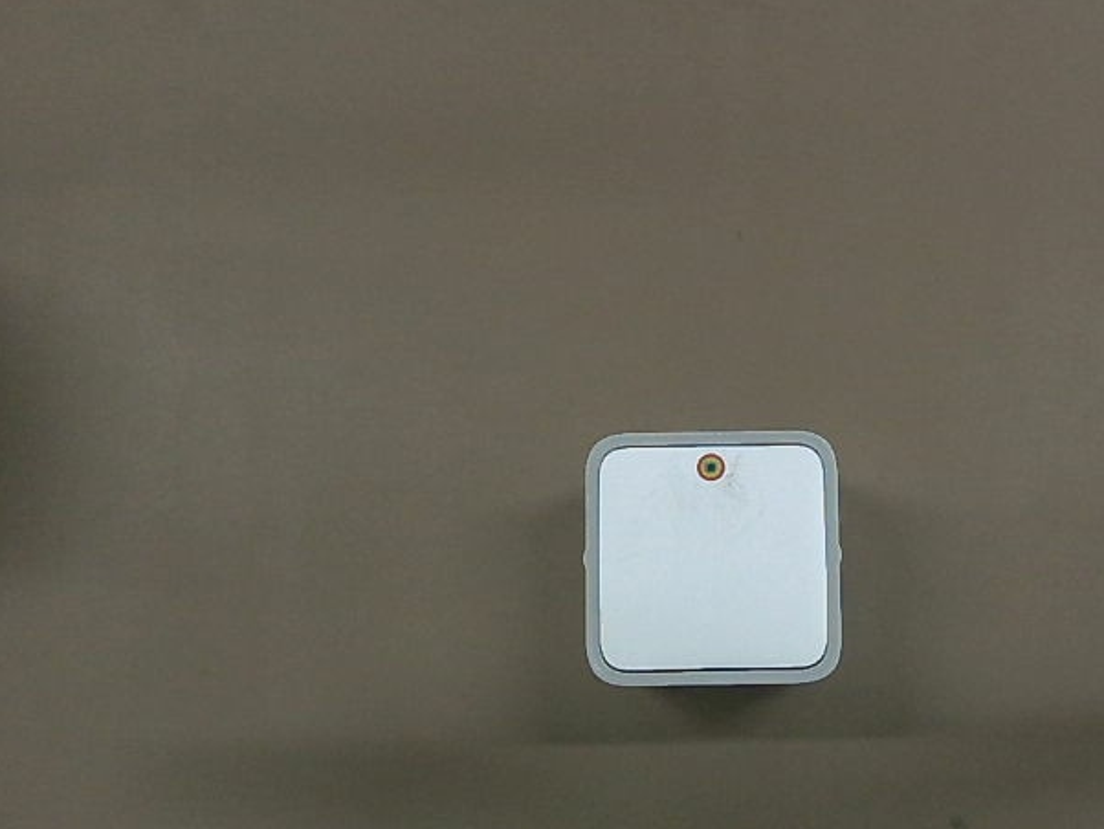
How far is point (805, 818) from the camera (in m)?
0.837
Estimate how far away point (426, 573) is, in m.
0.851
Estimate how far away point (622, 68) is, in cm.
89.2
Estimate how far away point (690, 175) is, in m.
0.885
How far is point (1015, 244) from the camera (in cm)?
88.0
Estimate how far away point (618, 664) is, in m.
0.724
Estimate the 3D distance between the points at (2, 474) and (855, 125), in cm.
63.6
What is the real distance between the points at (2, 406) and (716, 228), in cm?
51.1
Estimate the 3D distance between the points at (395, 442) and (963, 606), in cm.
40.6
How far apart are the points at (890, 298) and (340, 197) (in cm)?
39.3
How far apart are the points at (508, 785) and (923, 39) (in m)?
0.594
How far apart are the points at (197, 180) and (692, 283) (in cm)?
35.6
